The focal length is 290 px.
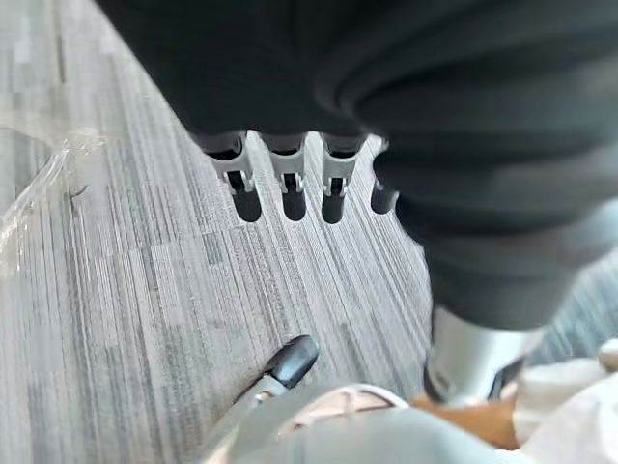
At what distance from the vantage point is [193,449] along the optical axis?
491 mm

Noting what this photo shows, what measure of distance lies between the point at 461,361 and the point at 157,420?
56.8 centimetres

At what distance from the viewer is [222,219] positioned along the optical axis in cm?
64.8

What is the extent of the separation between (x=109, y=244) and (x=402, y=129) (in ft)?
2.272

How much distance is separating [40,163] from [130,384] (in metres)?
0.522

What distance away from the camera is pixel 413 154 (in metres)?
0.068

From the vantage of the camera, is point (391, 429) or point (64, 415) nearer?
point (391, 429)

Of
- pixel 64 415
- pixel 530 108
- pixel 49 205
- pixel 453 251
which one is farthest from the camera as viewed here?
pixel 49 205

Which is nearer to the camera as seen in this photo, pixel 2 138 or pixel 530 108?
pixel 530 108

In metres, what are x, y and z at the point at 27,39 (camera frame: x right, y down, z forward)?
(-0.781, -0.542, 0.768)

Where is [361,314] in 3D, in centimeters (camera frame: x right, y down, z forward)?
(9.4, 15.7, 62.2)

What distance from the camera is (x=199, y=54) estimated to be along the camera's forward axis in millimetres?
64

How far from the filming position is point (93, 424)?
0.481m

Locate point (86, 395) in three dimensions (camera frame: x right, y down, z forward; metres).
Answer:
(-0.393, 0.264, 0.496)

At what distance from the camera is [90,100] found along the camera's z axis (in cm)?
71.9

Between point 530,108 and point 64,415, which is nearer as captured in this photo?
point 530,108

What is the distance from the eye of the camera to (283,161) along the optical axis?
14.8 centimetres

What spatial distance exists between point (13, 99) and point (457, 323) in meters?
1.050

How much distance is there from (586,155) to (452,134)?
2.4 cm

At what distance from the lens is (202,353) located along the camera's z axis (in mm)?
547

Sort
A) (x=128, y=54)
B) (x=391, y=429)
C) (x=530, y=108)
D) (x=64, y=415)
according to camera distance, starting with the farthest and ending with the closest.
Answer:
(x=128, y=54) → (x=64, y=415) → (x=391, y=429) → (x=530, y=108)

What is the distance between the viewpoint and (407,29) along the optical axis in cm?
4.7

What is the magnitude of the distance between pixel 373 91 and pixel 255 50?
26mm
